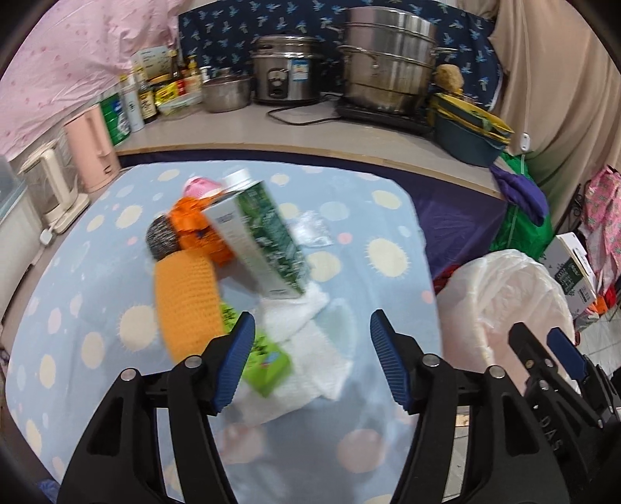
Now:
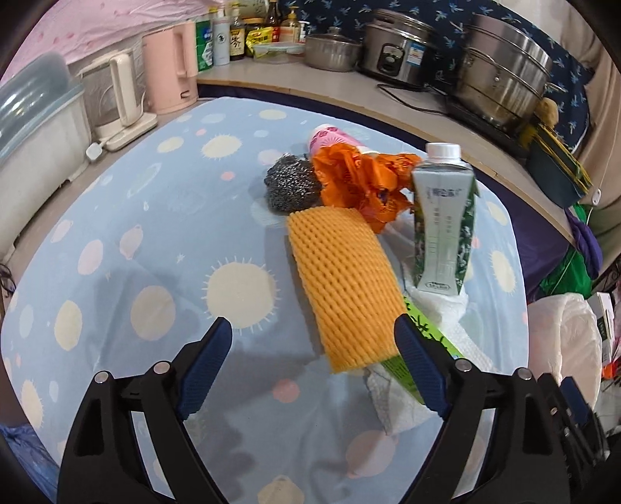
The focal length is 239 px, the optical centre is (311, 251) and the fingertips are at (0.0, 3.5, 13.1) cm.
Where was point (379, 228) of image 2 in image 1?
[224, 255]
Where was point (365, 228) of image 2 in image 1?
[200, 262]
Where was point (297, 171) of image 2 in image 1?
[161, 228]
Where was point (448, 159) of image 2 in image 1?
[236, 186]
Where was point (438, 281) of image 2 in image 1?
[275, 288]
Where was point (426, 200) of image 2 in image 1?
[220, 228]
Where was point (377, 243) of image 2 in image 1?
[208, 271]
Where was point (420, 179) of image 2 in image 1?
[209, 214]
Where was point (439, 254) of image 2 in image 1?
[257, 266]
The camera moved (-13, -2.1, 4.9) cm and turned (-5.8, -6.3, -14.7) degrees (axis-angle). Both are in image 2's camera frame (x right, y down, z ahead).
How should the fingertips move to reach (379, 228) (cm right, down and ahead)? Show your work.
Match in image 1: (224, 255)
Lens distortion: small
Corrected for the turn = (224, 255) rotated by (5.8, 6.3, 14.7) degrees = (257, 213)
Shift in x = 257 - 379 = -122 px
Pixels from centre = 257 - 311 = -54 px
Depth = (focal length * move right - pixels from centre * move ahead) / shift = (239 * (-13) - (-54) * 4.9) / (-122) = (-3107 - (-264.6)) / (-122) = -2842.4 / (-122) = 23.3 cm
Right of the camera: about 6.8 cm
Down from the camera: about -2.4 cm
Offset = (right, down, depth) - fingertips = (6.8, -2.4, 23.3) - (0.0, 3.5, 13.1) = (6.8, -5.9, 10.2) cm
Would the fingertips close on that exact spot? no
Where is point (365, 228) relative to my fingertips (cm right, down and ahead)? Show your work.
Match in image 1: (200, 262)
Lens distortion: too large to triangulate
Estimated depth: about 19.3 cm
Right of the camera = (x - centre x) * depth / focal length = (365 - 311) * 19.3 / 239 = 4.4 cm
Down from the camera = (y - centre y) * depth / focal length = (228 - 251) * 19.3 / 239 = -1.9 cm
Offset = (right, down, depth) - fingertips = (4.4, -1.9, 19.3) - (0.0, 3.5, 13.1) = (4.4, -5.4, 6.2) cm
Would the fingertips close on that exact spot? no
